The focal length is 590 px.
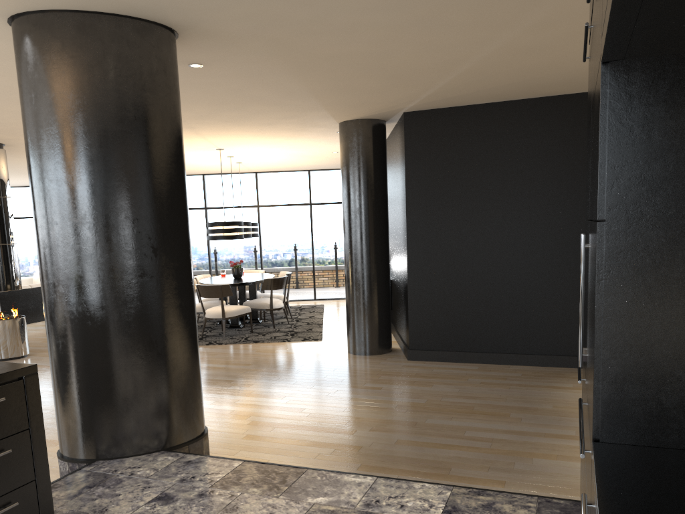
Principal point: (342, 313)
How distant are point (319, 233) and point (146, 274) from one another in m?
9.16

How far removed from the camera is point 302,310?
11.0 meters

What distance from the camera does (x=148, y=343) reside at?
3515 millimetres

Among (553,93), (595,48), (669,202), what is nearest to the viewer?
(669,202)

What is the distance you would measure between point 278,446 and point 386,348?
3135 mm

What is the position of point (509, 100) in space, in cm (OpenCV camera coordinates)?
(168, -215, 596)

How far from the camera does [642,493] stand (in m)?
1.08

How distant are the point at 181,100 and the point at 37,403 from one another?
3.91m

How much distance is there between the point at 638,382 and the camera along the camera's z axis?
50.5 inches

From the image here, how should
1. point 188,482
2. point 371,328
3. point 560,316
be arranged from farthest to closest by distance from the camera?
point 371,328
point 560,316
point 188,482

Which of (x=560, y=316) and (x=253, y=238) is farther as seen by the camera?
(x=253, y=238)

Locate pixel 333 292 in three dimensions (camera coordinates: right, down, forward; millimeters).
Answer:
(-194, -446, 12671)

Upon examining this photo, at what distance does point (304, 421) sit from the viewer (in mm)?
4756

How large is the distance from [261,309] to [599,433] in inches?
317

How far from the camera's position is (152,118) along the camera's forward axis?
3.41 meters

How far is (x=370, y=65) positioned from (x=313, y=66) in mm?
435

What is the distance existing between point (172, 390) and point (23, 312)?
718 centimetres

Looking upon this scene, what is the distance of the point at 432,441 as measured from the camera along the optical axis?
13.8 feet

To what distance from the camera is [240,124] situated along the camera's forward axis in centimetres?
671

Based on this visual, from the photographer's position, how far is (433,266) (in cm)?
649

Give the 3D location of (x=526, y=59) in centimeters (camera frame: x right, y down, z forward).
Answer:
(140, -193, 449)

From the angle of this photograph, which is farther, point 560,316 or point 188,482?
point 560,316

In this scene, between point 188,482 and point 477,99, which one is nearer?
point 188,482
